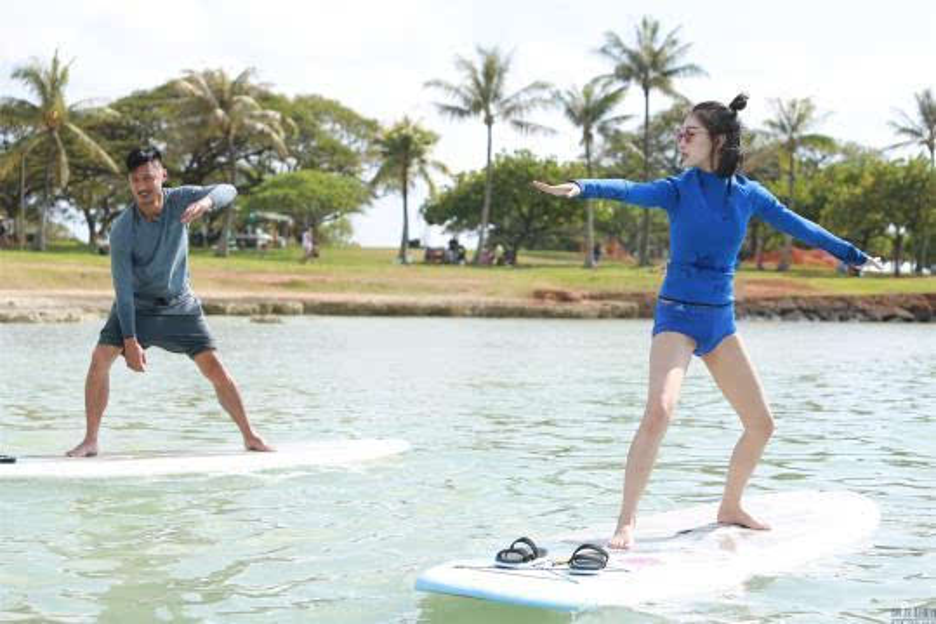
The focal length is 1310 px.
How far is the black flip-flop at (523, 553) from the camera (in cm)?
538.3
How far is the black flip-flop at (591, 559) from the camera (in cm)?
532.0
